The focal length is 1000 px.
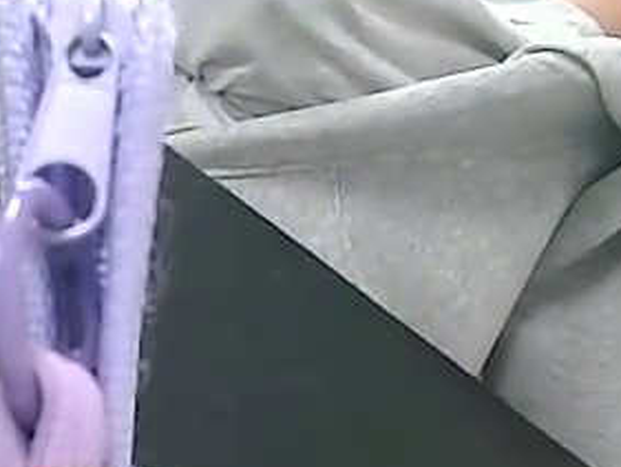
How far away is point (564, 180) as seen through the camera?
56.4 cm

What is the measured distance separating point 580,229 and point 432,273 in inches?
3.15

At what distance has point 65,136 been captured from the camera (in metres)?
0.112

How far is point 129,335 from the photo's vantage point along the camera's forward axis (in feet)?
0.387

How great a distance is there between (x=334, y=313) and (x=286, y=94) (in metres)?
0.139

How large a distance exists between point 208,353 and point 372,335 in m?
0.108

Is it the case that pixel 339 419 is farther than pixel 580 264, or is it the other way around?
pixel 580 264

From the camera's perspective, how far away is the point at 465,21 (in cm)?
57.4

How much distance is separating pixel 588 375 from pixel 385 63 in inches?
8.14

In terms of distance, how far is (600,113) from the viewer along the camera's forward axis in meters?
0.521

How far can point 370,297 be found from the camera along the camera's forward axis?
1.777 ft

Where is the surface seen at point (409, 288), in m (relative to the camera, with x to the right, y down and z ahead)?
(0.056, 0.032, 0.582)

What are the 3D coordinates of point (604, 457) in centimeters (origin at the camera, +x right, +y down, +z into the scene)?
(16.3, 12.6, 59.0)

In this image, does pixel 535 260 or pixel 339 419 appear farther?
pixel 535 260

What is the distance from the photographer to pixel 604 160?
55.2 centimetres

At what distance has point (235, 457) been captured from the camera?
15.60 inches

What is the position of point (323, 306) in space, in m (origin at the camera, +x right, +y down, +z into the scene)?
(0.007, 0.037, 0.513)

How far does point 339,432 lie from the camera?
1.447ft

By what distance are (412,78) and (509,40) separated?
0.059m

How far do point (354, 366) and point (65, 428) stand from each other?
1.248 ft

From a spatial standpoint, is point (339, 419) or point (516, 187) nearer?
point (339, 419)
